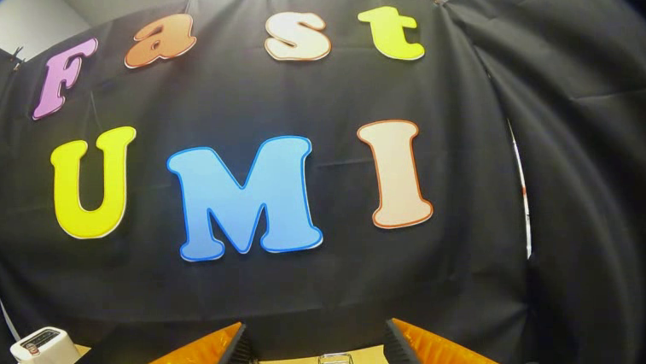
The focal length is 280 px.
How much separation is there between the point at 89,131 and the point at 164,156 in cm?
28.2

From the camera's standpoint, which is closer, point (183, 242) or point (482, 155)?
point (183, 242)

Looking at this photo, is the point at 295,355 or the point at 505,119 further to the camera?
the point at 505,119

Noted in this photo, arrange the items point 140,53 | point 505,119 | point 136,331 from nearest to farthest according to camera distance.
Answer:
point 136,331, point 140,53, point 505,119

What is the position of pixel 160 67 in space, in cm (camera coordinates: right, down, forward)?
(-43.3, -37.1, 58.9)

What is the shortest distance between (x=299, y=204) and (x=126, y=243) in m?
0.458

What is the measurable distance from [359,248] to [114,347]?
78.8 centimetres

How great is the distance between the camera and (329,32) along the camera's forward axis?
0.689 metres

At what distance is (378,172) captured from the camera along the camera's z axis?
660 millimetres

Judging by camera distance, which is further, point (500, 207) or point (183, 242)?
point (500, 207)

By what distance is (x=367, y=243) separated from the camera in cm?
63.8

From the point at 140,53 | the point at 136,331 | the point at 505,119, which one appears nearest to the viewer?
the point at 136,331

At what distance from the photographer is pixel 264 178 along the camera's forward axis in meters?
0.613

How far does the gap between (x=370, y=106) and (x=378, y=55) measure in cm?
20.2

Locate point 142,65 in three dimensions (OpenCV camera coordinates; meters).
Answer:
(-0.496, -0.395, 0.579)

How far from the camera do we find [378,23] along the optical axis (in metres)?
0.719

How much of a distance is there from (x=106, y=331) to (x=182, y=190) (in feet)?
1.790

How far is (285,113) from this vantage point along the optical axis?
0.638 metres

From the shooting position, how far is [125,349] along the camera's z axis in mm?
478

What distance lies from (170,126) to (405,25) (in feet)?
2.586

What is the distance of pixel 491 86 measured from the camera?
2.272ft

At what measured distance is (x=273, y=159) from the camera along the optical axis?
0.620 metres

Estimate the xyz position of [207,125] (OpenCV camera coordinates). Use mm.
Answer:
(-272, -161, 601)
